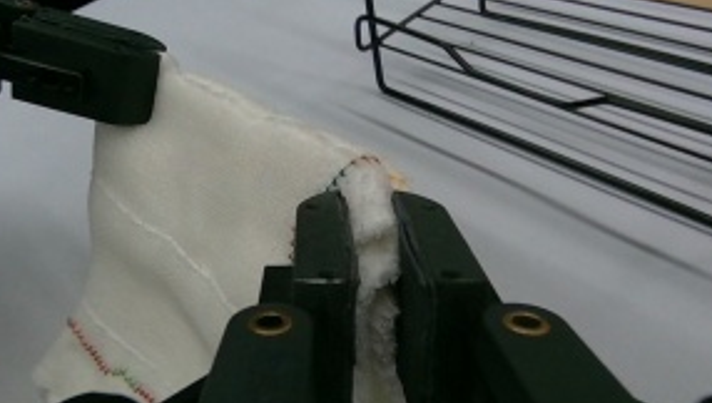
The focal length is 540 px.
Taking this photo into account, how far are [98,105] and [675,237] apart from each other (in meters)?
0.22

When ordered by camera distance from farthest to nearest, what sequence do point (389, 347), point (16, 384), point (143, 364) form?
point (16, 384)
point (143, 364)
point (389, 347)

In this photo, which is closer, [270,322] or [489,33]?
[270,322]

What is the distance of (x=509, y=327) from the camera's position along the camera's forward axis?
6.9 cm

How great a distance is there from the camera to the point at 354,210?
0.334ft

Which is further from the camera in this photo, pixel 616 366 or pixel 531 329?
pixel 616 366

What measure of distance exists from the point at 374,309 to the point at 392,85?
0.25m

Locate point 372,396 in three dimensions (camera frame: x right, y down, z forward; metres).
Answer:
(0.003, 0.035, 0.096)

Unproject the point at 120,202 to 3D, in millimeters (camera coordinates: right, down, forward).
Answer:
(-78, 0, 173)

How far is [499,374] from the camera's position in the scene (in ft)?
0.21

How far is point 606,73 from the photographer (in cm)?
31.2

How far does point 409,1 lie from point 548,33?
0.11 metres

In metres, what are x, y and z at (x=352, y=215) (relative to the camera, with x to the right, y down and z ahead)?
(-0.001, 0.003, 0.101)

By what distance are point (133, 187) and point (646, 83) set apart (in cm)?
26.9

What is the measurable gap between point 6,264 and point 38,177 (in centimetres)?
6.9

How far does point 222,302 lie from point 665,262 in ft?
0.56

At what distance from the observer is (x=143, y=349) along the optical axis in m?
0.18

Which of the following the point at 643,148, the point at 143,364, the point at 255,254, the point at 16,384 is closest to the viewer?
the point at 255,254

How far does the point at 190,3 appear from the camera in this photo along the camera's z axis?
46.2 cm

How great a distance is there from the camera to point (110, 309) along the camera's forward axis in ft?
0.62

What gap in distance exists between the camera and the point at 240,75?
365 mm

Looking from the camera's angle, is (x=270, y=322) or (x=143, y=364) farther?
(x=143, y=364)

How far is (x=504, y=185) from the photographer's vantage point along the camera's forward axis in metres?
0.26
